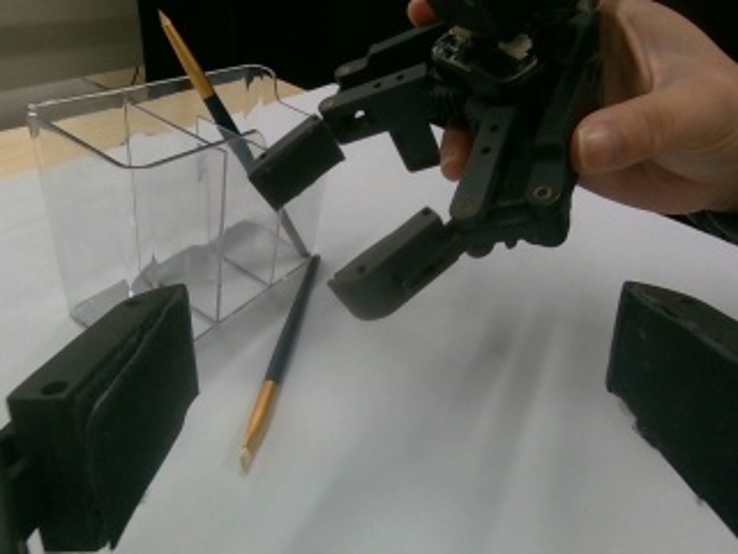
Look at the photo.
point x=333, y=354 range from camera: 25 centimetres
point x=70, y=141 range from camera: 17 centimetres
point x=552, y=146 range from camera: 15 centimetres
point x=716, y=522 range from camera: 22 centimetres
point x=167, y=61 range from camera: 135 centimetres
point x=593, y=395 range from camera: 27 centimetres
point x=501, y=204 distance to camera: 15 centimetres
